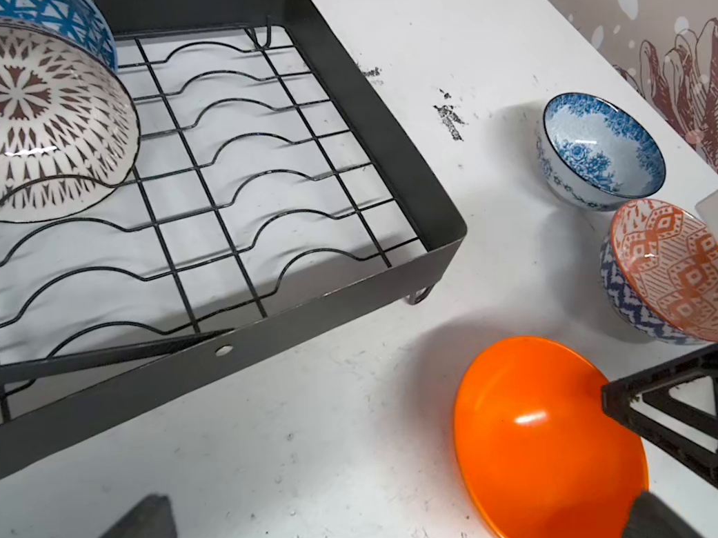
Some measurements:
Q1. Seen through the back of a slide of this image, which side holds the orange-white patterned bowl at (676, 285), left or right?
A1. Left

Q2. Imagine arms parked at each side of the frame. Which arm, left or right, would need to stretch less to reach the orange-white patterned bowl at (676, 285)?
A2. Right

